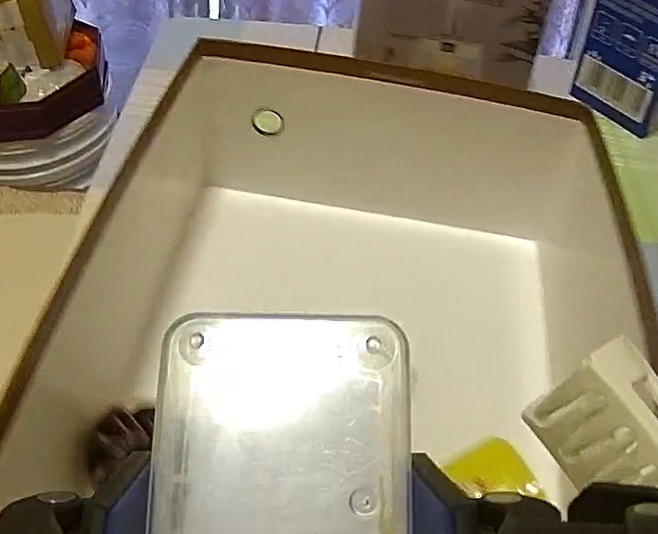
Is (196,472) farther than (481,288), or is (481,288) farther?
(481,288)

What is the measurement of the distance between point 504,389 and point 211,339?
274 millimetres

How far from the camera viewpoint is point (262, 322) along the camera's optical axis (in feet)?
0.458

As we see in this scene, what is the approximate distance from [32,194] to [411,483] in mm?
844

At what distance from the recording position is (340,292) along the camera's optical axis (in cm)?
41.3

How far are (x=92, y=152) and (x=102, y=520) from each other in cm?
102.5

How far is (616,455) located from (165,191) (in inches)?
11.31

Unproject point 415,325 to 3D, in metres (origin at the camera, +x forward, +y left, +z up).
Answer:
(0.402, -0.051, -0.034)

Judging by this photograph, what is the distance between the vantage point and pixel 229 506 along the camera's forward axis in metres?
0.120

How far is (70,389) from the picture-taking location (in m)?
0.264

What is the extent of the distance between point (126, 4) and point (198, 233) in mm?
1254

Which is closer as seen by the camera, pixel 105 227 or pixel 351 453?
pixel 351 453

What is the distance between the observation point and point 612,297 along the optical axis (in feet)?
1.024

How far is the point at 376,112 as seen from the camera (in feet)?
1.348

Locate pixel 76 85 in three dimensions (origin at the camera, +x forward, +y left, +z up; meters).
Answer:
(0.976, 0.383, 0.283)

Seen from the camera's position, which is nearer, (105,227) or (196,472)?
(196,472)

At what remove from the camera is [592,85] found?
60.0 cm

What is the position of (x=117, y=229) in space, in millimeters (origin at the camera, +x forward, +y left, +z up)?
(298, 95, 17)

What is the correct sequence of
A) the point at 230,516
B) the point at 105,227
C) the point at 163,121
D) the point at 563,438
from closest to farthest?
1. the point at 230,516
2. the point at 563,438
3. the point at 105,227
4. the point at 163,121

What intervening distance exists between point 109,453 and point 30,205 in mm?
654

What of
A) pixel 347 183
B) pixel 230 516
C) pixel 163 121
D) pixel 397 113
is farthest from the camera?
pixel 347 183

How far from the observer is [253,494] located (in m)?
0.122

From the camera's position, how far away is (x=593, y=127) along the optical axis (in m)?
0.377
